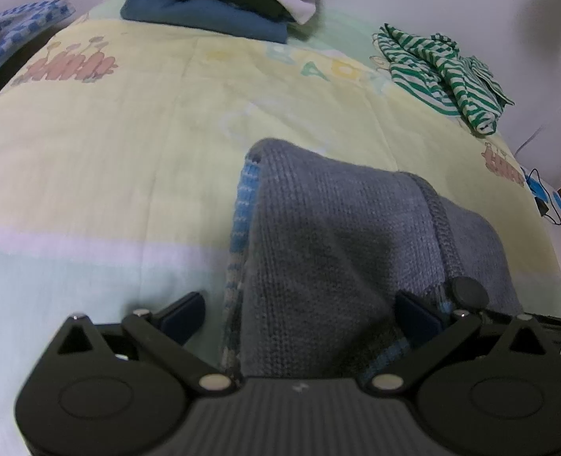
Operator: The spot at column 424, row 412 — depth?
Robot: The camera is 4.7 centimeters from the spot at column 424, row 412.
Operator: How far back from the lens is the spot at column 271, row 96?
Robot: Approximately 26.5 centimeters.
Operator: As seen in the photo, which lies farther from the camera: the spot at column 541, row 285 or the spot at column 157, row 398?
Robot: The spot at column 541, row 285.
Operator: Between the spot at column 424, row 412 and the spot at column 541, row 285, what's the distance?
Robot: Best guess: 37.9 centimeters.
